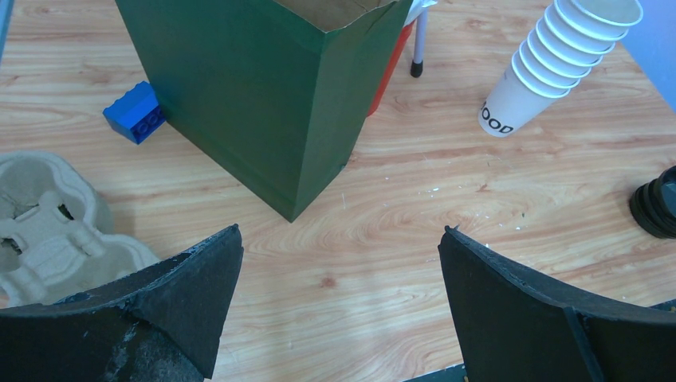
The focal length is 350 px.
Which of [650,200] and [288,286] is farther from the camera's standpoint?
[650,200]

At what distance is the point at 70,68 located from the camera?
0.439 meters

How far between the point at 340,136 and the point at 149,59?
197 millimetres

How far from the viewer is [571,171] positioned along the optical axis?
0.544 metres

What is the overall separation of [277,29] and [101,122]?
0.344 m

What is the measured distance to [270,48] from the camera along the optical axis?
20.4cm

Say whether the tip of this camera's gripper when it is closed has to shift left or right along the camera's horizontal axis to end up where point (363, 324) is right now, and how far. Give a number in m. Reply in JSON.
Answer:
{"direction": "right", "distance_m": 0.023}

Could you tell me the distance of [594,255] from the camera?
479 millimetres

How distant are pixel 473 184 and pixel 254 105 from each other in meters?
0.344

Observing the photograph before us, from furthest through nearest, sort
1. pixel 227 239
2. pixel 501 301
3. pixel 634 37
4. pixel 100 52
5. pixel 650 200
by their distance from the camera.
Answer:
pixel 634 37 → pixel 650 200 → pixel 100 52 → pixel 227 239 → pixel 501 301

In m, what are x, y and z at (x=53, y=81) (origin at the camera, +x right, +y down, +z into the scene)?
(-0.363, -0.141, 0.426)

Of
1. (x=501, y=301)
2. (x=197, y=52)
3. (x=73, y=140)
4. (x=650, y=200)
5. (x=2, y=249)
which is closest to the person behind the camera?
(x=501, y=301)

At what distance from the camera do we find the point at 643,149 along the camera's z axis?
0.606 meters

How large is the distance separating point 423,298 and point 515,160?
27.6cm

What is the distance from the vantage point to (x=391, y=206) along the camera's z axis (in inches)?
17.62

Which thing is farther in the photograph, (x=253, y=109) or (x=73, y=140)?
(x=73, y=140)

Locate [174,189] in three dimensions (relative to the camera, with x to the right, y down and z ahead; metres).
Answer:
(-0.196, -0.005, 0.397)

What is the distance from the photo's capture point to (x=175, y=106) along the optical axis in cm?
37.2

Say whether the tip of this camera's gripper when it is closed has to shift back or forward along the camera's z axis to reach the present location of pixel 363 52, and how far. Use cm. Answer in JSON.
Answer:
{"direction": "forward", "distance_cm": 8.2}

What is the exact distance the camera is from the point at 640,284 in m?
0.473

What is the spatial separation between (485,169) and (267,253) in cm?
33.5

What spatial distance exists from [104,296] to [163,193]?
0.353 meters

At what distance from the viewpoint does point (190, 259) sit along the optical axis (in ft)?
0.332

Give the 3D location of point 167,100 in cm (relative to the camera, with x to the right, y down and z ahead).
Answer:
(-19.5, -10.3, 37.8)

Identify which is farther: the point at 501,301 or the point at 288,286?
the point at 288,286

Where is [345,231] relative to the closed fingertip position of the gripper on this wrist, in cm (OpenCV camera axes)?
(0.3, 2.8, 26.9)

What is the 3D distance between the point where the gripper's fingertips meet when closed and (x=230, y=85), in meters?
0.176
